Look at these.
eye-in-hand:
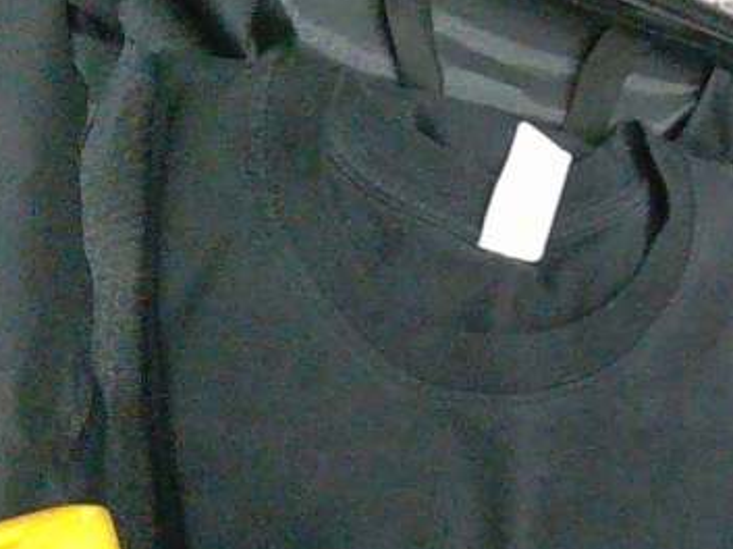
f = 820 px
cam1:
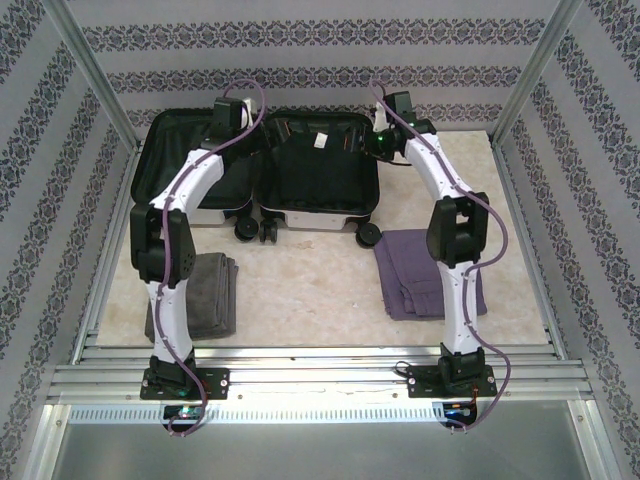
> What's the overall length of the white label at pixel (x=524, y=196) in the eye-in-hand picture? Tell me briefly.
Around 47 mm, longest side.
